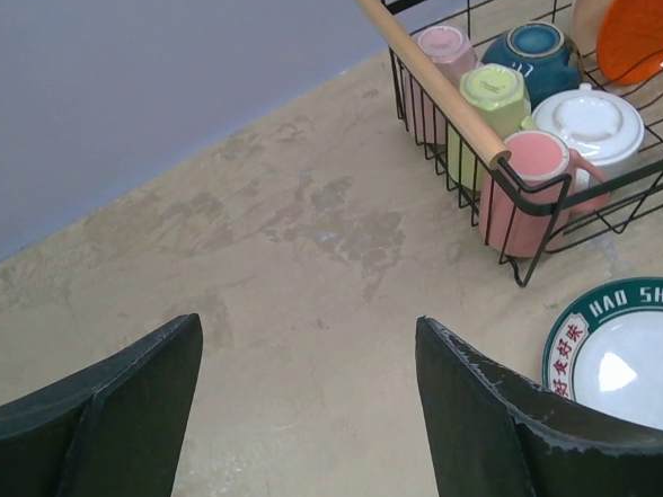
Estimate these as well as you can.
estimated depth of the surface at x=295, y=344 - 0.506 meters
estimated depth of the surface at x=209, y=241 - 0.603 meters
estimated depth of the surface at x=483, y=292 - 0.493 meters
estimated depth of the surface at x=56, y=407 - 0.079 meters
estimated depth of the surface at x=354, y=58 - 0.716 meters
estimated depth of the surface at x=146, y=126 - 0.646 meters
